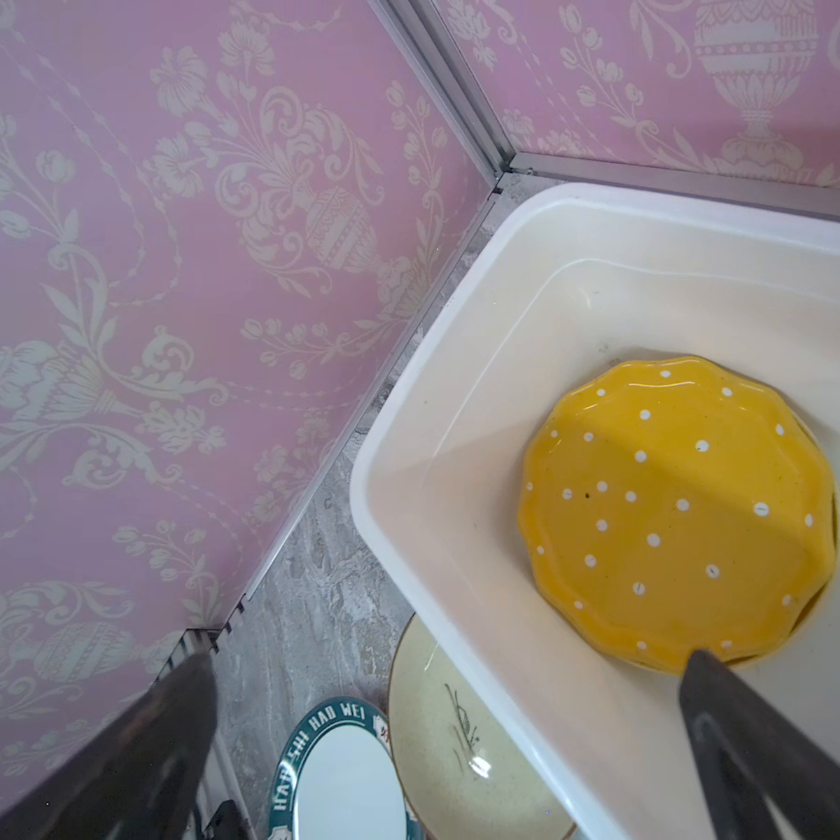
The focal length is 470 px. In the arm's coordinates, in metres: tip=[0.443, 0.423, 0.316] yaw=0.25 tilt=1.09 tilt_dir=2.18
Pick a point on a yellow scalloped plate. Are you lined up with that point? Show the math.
Yellow scalloped plate: at (681, 526)
Spot straight below the gripper: (688, 686)
Gap right in the image ≈ 0.022 m
Gap up in the image ≈ 0.086 m
Image right, in the arm's axes = (cos(yaw), sin(yaw)) = (cos(0.25), sin(0.25)) = (0.969, 0.247)
Image up, in the arm's axes = (-sin(yaw), cos(yaw)) = (-0.247, 0.969)
Move = gap right × image right + gap up × image up = 0.022 × (0.969, 0.247) + 0.086 × (-0.247, 0.969) = (0.000, 0.089) m
Target = tip + move = (0.443, 0.423) + (0.000, 0.089) = (0.443, 0.512) m
Length of the move = √(0.000² + 0.089²) = 0.089 m
Lined up (within 0.02 m)? 0.089 ≥ 0.02, so no
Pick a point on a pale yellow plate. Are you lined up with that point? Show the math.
Pale yellow plate: at (475, 792)
Spot straight below the gripper: (688, 686)
Gap right in the image ≈ -0.163 m
Gap up in the image ≈ -0.064 m
Image right, in the arm's axes = (cos(yaw), sin(yaw)) = (cos(0.25), sin(0.25)) = (0.969, 0.247)
Image up, in the arm's axes = (-sin(yaw), cos(yaw)) = (-0.247, 0.969)
Move = gap right × image right + gap up × image up = -0.163 × (0.969, 0.247) + (-0.064) × (-0.247, 0.969) = (-0.142, -0.102) m
Target = tip + move = (0.443, 0.423) + (-0.142, -0.102) = (0.301, 0.321) m
Length of the move = √((-0.142)² + (-0.102)²) = 0.175 m
Lined up (within 0.02 m)? 0.175 ≥ 0.02, so no
